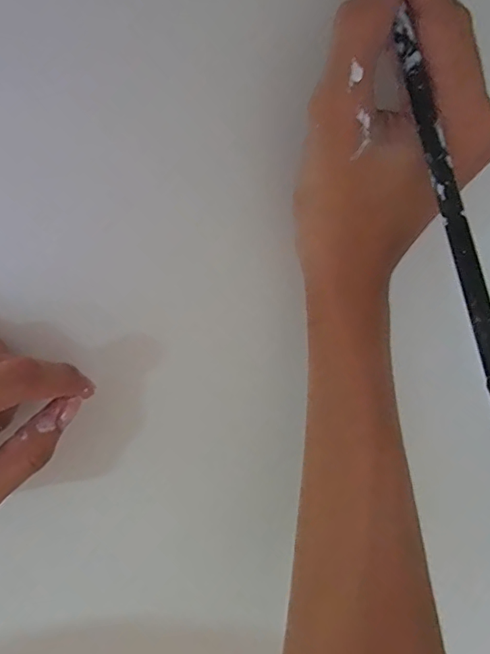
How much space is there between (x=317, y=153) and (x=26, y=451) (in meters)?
0.173

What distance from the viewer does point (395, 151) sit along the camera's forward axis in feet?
0.596

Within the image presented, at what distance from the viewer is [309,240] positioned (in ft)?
0.700

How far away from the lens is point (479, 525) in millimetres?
354

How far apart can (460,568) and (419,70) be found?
0.334 meters

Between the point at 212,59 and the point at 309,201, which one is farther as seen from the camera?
the point at 212,59

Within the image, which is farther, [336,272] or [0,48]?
[0,48]

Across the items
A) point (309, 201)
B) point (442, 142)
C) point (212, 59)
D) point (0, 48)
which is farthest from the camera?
point (0, 48)

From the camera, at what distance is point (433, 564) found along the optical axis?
1.191 ft

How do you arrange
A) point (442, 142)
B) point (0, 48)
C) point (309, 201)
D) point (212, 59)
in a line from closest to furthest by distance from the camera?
point (442, 142) → point (309, 201) → point (212, 59) → point (0, 48)

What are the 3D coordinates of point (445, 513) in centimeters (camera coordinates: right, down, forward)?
(14.4, 13.3, 35.8)

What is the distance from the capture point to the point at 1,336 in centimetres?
24.0

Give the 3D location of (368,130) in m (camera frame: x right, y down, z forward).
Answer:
(0.047, -0.074, 0.183)

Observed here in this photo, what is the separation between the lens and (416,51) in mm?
177

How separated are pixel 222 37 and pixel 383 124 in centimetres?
12.6

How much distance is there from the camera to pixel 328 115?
7.22 inches

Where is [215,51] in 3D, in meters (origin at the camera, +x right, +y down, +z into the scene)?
(-0.016, -0.151, 0.268)

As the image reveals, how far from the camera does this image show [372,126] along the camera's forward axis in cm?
18.4

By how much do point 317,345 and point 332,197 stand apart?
66 millimetres

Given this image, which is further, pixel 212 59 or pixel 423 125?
pixel 212 59

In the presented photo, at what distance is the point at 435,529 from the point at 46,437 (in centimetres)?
27.9

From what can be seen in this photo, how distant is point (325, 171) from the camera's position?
0.637ft

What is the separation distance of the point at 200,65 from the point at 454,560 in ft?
1.205
